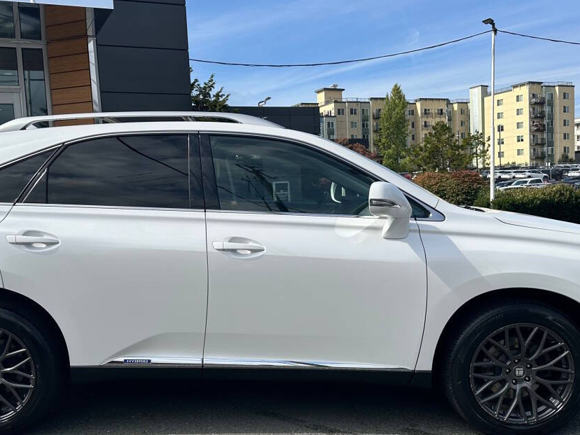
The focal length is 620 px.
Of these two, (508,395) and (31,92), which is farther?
(31,92)

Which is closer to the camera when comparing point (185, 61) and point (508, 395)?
point (508, 395)

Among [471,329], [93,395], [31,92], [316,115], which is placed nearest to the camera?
[471,329]

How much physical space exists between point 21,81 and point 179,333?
6.94m

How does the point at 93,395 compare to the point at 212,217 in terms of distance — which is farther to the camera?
the point at 93,395

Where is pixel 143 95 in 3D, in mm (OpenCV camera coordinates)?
(-2195, -1820, 9276)

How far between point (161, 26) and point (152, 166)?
21.4 ft

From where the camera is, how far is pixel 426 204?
354 centimetres

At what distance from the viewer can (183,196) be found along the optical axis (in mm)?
3469

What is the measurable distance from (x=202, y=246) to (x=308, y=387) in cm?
158

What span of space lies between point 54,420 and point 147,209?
1.46 metres

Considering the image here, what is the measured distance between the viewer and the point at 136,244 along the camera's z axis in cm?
329

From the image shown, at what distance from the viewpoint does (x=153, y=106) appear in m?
9.33

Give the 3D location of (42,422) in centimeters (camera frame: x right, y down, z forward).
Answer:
(-149, 124, 355)

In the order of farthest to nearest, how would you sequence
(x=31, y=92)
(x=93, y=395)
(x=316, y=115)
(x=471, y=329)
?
(x=316, y=115)
(x=31, y=92)
(x=93, y=395)
(x=471, y=329)

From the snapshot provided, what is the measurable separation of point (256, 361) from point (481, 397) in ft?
4.09

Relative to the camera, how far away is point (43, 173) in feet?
11.4

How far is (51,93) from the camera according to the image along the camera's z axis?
896 centimetres

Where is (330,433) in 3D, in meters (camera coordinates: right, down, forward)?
(0.24, 1.24, 3.51)

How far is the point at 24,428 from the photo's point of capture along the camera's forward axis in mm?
3338

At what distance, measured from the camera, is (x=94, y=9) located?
791 cm

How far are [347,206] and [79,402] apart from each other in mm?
2208

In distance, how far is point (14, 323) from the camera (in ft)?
10.6
